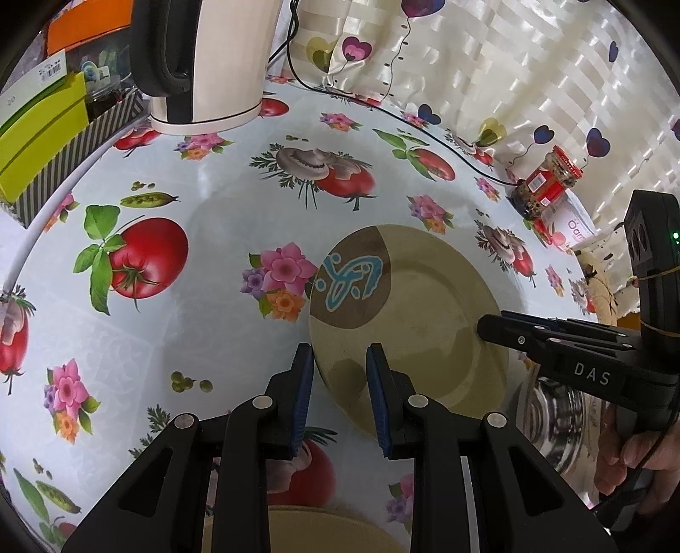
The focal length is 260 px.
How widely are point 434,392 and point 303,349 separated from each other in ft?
0.293

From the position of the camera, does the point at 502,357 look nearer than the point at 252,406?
No

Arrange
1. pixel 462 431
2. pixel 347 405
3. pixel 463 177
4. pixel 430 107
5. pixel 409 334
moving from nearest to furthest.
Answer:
1. pixel 462 431
2. pixel 347 405
3. pixel 409 334
4. pixel 463 177
5. pixel 430 107

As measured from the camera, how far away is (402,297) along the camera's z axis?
16.5 cm

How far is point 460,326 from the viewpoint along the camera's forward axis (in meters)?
0.169

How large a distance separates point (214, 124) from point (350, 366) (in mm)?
265

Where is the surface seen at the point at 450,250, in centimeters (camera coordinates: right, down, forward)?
(8.5, -2.7, 18.5)

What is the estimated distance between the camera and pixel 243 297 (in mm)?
157

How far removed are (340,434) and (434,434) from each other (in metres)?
0.092

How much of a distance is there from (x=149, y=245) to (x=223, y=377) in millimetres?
108

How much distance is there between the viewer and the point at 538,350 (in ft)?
0.338

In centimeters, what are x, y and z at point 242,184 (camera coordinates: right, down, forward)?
(-8.0, -8.5, 19.8)

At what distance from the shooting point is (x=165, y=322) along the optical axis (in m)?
0.134

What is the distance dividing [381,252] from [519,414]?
0.509 feet

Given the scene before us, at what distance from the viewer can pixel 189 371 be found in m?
0.127

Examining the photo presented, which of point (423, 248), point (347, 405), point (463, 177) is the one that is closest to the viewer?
point (347, 405)

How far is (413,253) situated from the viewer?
0.582 ft

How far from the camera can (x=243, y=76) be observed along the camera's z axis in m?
0.191

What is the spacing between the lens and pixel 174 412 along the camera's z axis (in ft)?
0.371

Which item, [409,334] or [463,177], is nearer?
[409,334]

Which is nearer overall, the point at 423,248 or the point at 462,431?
the point at 462,431

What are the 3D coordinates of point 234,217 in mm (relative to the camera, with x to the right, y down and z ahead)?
(-78, -52, 181)

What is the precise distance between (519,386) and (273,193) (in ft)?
0.921
